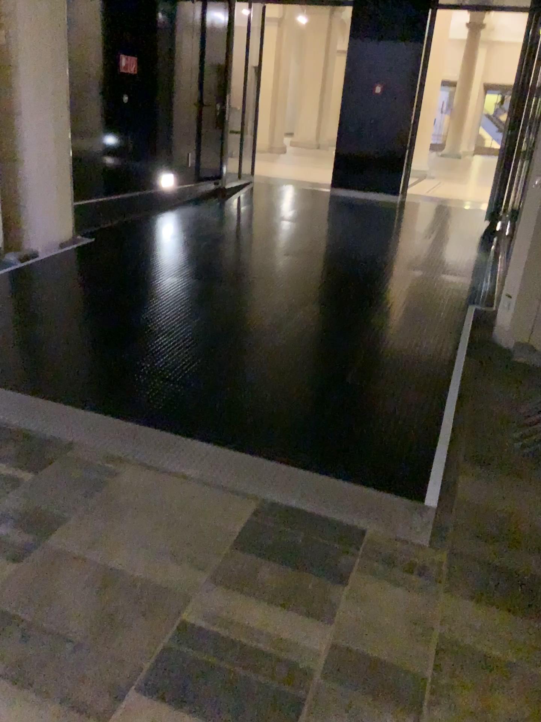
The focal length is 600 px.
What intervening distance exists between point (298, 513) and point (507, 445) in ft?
4.27

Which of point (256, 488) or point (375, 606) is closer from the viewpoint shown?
point (375, 606)

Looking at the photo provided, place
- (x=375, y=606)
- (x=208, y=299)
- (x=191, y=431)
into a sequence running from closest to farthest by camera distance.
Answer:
(x=375, y=606) → (x=191, y=431) → (x=208, y=299)

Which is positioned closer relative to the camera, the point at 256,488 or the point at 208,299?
the point at 256,488

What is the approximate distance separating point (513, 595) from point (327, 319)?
249 centimetres

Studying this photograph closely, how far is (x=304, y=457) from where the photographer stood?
2.78 metres

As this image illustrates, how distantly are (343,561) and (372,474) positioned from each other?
1.94 ft

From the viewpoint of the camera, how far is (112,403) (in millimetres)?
3111

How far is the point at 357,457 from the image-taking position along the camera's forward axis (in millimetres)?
2805

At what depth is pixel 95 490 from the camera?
2449 millimetres

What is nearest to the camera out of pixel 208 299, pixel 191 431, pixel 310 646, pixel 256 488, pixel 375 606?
pixel 310 646

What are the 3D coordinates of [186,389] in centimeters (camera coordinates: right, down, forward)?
(-46, 20, 328)

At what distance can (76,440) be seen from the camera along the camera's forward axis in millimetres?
2789

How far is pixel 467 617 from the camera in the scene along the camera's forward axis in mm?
1975

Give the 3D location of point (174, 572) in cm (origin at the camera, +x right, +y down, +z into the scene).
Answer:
(-32, 75, 206)

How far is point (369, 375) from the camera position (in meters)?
3.60

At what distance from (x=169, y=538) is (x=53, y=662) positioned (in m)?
0.60

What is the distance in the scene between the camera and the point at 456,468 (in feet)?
9.36

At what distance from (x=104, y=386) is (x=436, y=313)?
8.72 feet

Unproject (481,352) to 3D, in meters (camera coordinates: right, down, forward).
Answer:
(1.54, 0.00, 4.36)

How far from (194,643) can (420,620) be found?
73 centimetres

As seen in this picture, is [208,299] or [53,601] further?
[208,299]

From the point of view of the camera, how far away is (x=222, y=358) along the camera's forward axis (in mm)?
3627
